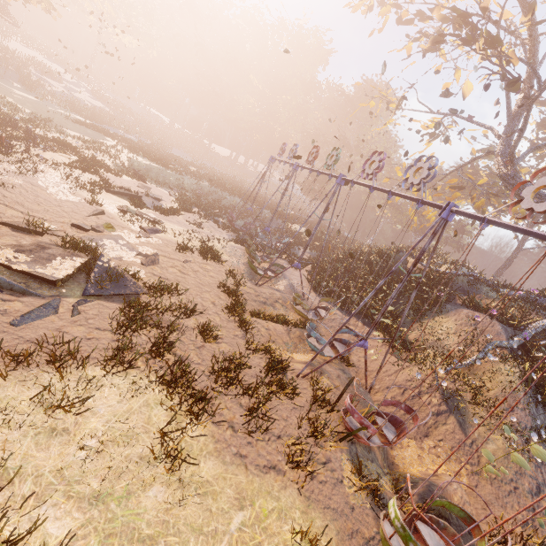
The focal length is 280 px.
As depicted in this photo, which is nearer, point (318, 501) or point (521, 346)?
point (318, 501)

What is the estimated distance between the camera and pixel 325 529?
4.58 meters

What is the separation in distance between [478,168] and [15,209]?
49.1 metres

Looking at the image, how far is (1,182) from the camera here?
34.4 ft

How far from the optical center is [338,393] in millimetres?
8933

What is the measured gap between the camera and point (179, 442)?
4.86 m

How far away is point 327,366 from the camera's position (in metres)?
10.3

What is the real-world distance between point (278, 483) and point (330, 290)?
12.2 metres

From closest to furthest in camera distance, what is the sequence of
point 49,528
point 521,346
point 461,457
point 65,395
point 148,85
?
1. point 49,528
2. point 65,395
3. point 461,457
4. point 521,346
5. point 148,85

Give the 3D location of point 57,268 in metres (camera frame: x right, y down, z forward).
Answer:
(-5.89, -0.12, 7.70)

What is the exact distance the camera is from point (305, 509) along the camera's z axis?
16.7ft

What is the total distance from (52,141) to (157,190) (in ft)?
23.8

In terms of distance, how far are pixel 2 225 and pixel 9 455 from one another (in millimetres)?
8129

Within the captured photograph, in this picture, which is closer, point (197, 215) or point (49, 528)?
point (49, 528)

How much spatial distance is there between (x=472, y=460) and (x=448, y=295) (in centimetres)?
830

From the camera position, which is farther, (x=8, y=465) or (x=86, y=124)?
(x=86, y=124)

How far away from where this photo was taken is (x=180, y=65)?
3106 inches

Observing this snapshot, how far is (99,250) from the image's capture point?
32.9ft

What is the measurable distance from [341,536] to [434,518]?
86.8 inches

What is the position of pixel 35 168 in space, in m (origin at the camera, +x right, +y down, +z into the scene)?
(-11.53, -5.07, 13.74)

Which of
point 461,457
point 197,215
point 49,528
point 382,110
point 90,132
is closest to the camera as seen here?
point 49,528

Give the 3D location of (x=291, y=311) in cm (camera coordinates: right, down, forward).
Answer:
(88, 184, 1368)

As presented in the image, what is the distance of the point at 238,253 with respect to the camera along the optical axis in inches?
691
